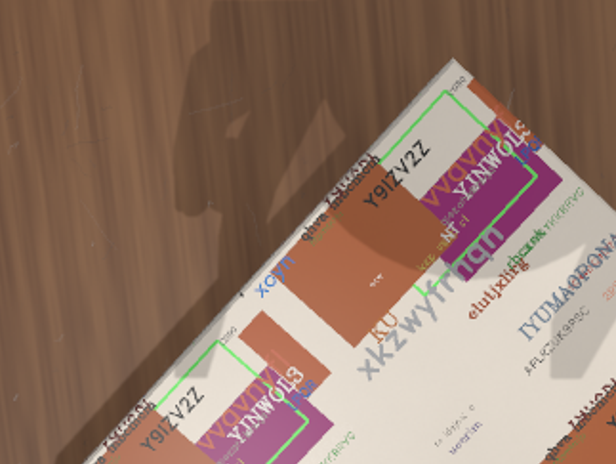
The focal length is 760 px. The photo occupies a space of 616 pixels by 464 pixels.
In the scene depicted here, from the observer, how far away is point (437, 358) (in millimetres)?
169

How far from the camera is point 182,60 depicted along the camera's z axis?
0.651 ft

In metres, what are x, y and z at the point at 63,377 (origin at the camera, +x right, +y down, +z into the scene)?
(-0.066, 0.039, 0.208)

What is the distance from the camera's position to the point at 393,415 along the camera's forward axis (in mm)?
171

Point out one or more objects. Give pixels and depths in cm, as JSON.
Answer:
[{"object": "box", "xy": [395, 417], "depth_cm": 17.1}]

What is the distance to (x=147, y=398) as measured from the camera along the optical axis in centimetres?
17.3

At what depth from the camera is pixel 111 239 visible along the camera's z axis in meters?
0.204

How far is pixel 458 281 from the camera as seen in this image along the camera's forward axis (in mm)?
167

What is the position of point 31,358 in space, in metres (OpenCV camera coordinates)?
(-0.074, 0.034, 0.208)

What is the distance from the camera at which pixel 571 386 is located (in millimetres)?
168

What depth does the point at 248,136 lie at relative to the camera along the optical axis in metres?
0.199
